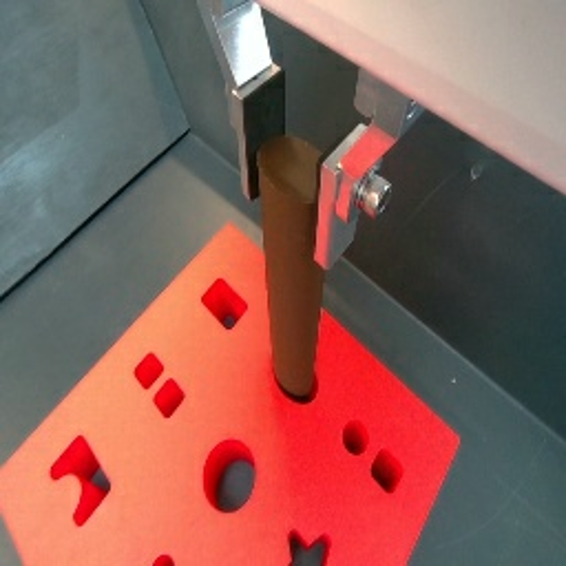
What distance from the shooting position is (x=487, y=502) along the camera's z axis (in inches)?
10.24

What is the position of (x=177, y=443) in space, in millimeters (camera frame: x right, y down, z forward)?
(-68, 83, 238)

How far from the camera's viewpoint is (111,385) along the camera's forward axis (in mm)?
257

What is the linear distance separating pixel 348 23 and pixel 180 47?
390 mm

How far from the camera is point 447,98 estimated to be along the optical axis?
0.215ft

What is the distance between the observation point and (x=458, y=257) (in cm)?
28.1

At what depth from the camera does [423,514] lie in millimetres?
215

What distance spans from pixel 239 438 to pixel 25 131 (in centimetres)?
33.6

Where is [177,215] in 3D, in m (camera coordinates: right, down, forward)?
(-0.112, -0.057, 0.390)

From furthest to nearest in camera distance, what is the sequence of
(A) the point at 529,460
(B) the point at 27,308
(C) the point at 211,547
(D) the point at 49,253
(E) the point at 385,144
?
(D) the point at 49,253
(B) the point at 27,308
(A) the point at 529,460
(C) the point at 211,547
(E) the point at 385,144

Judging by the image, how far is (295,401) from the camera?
259 millimetres

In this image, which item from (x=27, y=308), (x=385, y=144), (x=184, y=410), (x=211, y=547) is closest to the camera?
(x=385, y=144)

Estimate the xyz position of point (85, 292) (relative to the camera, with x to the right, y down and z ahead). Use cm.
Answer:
(-19.6, 0.8, 35.1)

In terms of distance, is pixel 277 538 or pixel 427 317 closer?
pixel 277 538

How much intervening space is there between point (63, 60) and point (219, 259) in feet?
0.872

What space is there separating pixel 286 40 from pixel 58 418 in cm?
30.3

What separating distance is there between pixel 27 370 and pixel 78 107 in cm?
22.1

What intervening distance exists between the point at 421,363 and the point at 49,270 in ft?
1.249

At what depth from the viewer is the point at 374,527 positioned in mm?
213

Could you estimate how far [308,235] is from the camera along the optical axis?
141 mm

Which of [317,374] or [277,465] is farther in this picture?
[317,374]

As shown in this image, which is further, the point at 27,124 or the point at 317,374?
the point at 27,124

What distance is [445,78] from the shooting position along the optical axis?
6.4cm
